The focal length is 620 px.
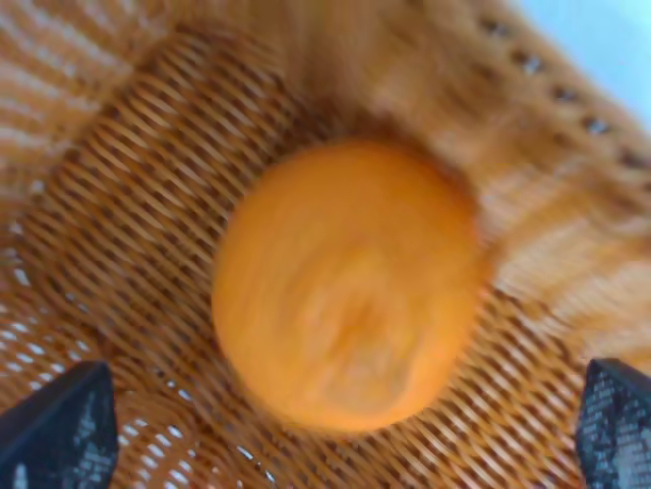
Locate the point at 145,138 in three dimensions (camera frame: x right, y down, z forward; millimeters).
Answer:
(-65, -39, 224)

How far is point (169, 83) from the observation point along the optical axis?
0.728 feet

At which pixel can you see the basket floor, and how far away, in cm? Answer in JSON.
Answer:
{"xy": [123, 234], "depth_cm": 22.6}

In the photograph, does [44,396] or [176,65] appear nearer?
[44,396]

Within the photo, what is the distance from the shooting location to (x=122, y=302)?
0.228 metres

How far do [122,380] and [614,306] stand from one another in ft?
0.559

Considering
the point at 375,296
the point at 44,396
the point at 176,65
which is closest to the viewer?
the point at 44,396

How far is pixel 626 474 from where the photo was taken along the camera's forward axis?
4.42 inches

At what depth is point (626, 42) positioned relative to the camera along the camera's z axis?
225mm

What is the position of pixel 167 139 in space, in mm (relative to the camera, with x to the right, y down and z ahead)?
(-58, -38, 224)

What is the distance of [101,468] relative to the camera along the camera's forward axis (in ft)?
0.396

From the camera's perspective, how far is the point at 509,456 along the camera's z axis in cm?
22.7

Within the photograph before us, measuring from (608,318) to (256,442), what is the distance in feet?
0.427

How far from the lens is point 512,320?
22.3 centimetres

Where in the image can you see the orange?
(348,332)

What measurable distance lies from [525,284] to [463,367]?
39 millimetres

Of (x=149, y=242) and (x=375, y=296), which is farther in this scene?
(x=149, y=242)

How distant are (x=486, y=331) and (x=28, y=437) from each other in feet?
0.545

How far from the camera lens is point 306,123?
22.1 cm
